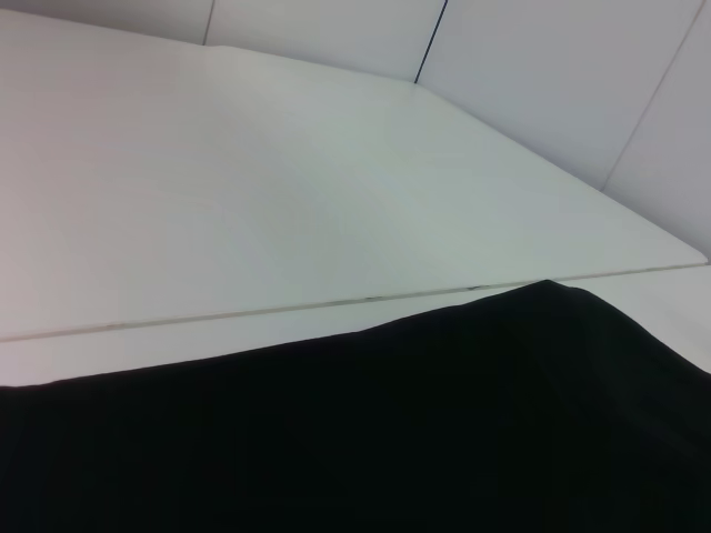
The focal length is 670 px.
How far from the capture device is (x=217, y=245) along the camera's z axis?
0.454 meters

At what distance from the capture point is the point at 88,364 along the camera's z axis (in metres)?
0.316

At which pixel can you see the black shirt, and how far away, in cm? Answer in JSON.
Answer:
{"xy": [444, 445], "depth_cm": 35.1}

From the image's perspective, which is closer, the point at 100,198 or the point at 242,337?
the point at 242,337

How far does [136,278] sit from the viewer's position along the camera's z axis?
0.390 m

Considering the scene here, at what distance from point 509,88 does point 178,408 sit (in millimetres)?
902

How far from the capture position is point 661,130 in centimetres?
91.3

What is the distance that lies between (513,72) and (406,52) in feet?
0.623

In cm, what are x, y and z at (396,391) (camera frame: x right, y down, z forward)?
(2.7, 6.7, 37.6)

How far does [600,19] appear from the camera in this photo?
959 millimetres

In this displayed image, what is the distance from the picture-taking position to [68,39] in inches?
28.87

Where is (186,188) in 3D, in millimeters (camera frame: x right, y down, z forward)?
(-123, -63, 515)

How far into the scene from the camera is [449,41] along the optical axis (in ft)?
3.735

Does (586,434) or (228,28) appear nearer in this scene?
(586,434)

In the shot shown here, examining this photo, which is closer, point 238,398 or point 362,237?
point 238,398

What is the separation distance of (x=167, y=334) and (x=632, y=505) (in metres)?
0.260

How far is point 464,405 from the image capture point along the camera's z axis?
38.8 cm

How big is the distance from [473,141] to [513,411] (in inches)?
24.91
